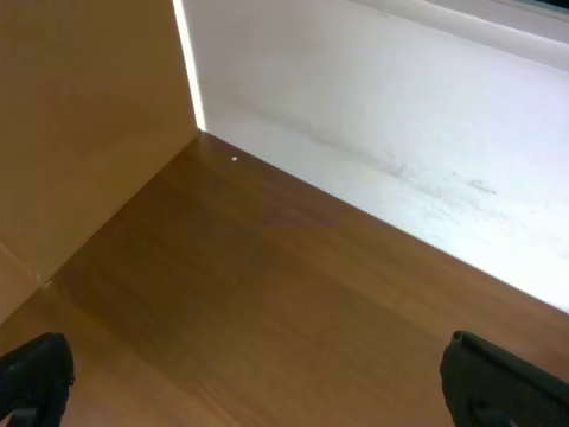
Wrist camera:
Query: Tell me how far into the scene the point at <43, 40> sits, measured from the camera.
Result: The point at <43, 40> sits about 45.9 cm away.
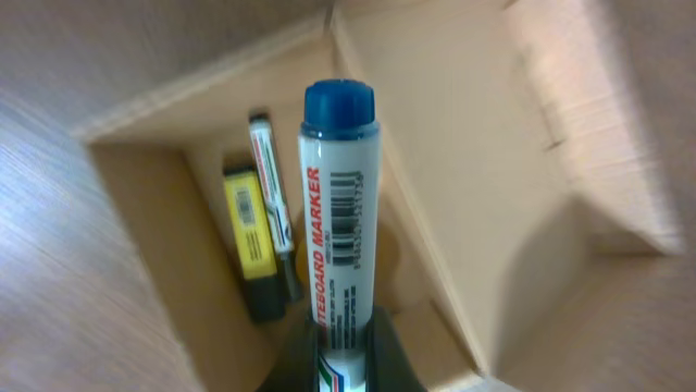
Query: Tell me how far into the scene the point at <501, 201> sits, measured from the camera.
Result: The point at <501, 201> sits about 19.7 cm away.
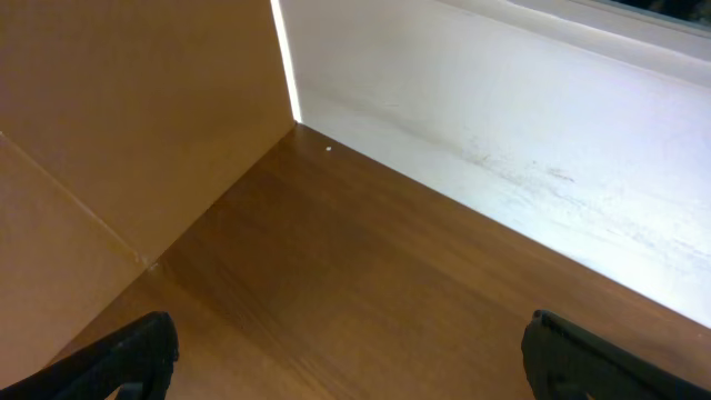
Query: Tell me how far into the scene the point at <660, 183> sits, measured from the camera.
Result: The point at <660, 183> sits about 45.9 cm away.
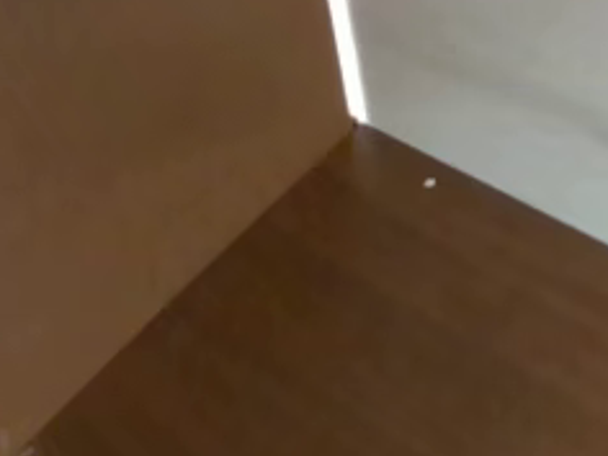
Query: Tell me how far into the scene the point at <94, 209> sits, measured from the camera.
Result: The point at <94, 209> sits about 65.9 cm away.
